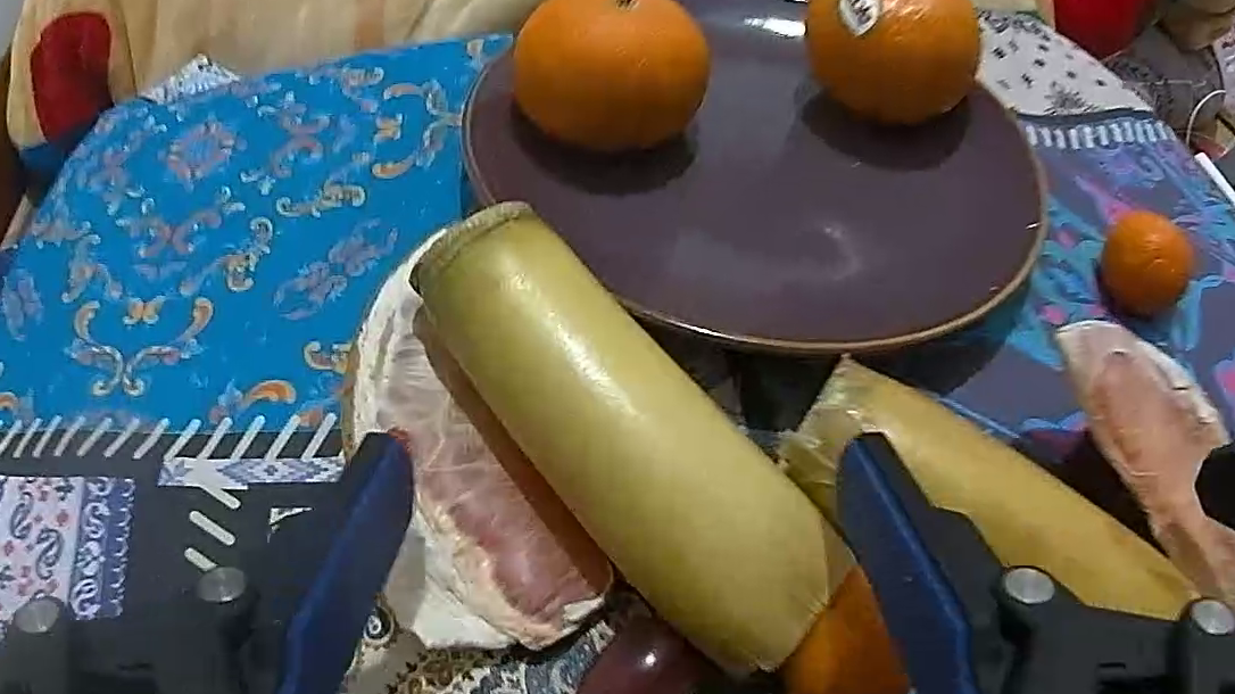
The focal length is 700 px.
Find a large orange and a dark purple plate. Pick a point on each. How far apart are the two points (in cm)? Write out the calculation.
Large orange: pixel (610, 64), depth ≈ 19.9 cm
Dark purple plate: pixel (798, 229), depth ≈ 21.0 cm
Gap across the image ≈ 7.5 cm
Depth gap = 21.0 - 19.9 = 1.1 cm
Total distance = √(gap across the image² + depth gap²) = √(7.5² + 1.1²) = 7.6 cm
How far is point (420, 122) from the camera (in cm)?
24.5
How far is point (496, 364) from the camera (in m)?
0.135
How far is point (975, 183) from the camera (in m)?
0.219
